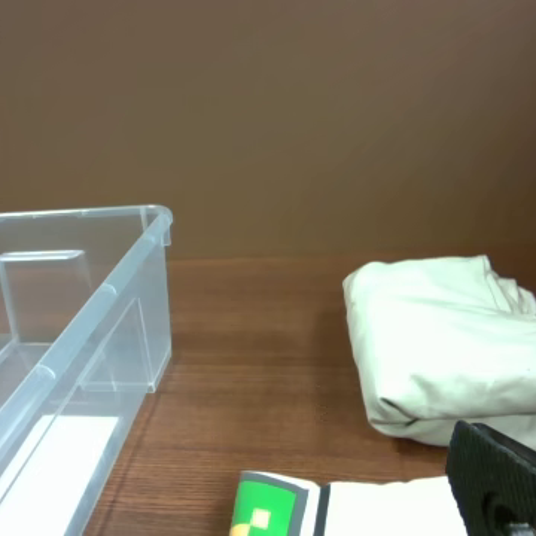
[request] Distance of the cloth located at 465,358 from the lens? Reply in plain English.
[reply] It's 306 mm away.
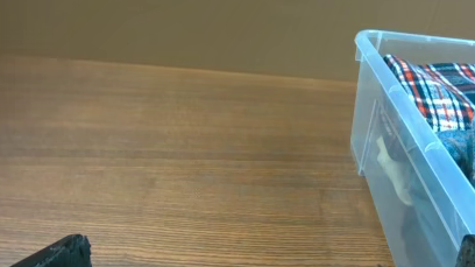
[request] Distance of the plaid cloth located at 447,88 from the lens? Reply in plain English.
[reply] It's 329 mm away.
